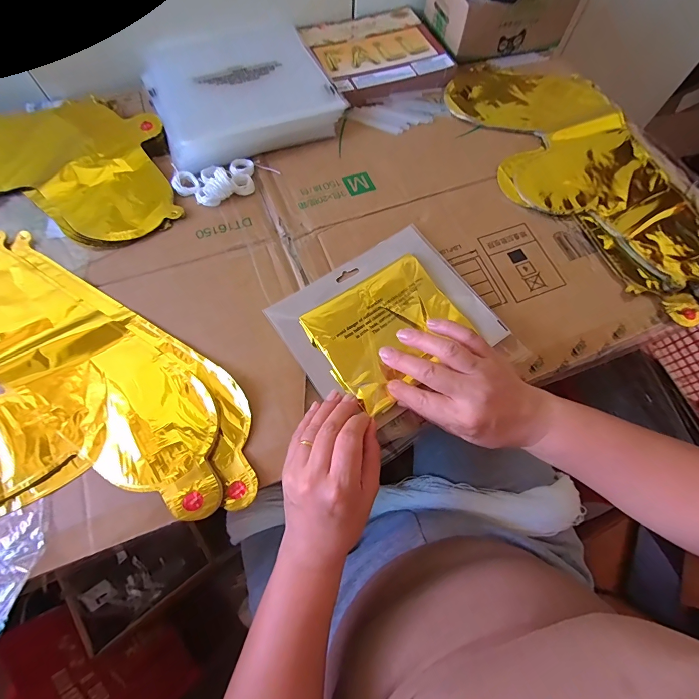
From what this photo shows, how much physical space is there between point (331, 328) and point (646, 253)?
38.0 cm

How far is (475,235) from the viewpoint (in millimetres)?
415

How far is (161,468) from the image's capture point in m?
0.301

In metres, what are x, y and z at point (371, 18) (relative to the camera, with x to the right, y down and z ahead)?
(0.035, -0.527, 0.565)

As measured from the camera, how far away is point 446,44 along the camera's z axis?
539 mm

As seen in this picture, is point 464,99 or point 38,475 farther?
point 464,99

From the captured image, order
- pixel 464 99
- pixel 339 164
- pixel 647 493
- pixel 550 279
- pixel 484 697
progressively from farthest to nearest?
1. pixel 464 99
2. pixel 339 164
3. pixel 550 279
4. pixel 647 493
5. pixel 484 697

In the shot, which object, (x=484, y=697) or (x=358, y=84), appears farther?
(x=358, y=84)

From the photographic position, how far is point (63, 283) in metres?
0.375

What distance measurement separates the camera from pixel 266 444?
32.1cm

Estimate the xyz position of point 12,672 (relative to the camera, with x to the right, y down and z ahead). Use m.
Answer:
(-0.523, 0.500, 0.549)

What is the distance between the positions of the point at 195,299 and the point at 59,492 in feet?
0.684

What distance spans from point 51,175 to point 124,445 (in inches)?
14.09

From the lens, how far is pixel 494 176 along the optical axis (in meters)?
0.447

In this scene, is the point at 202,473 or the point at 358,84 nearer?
the point at 202,473

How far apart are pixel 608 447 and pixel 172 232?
1.571 ft

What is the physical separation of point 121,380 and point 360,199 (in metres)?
0.325

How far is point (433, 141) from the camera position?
1.566 feet

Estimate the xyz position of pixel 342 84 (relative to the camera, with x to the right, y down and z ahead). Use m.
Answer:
(-0.010, -0.365, 0.489)

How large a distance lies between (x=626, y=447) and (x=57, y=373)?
0.506 metres

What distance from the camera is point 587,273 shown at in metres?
0.402

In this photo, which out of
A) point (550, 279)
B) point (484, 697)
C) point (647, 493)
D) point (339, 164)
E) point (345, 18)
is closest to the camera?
point (484, 697)

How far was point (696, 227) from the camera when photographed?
431mm
